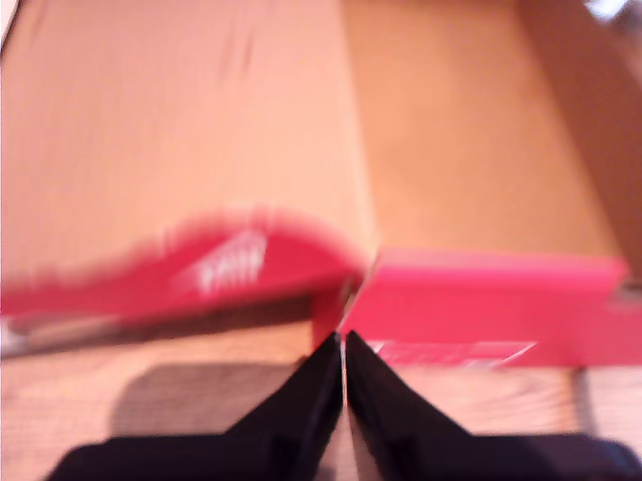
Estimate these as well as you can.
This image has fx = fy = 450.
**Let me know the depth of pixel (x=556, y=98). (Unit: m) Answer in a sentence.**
From the look of it, pixel (x=556, y=98) is 0.334 m from the camera.

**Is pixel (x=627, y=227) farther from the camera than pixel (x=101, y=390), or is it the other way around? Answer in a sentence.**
Looking at pixel (x=627, y=227) and pixel (x=101, y=390), the one further back is pixel (x=627, y=227).

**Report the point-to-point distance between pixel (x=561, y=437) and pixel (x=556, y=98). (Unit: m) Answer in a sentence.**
Pixel (x=561, y=437) and pixel (x=556, y=98) are 0.336 m apart.

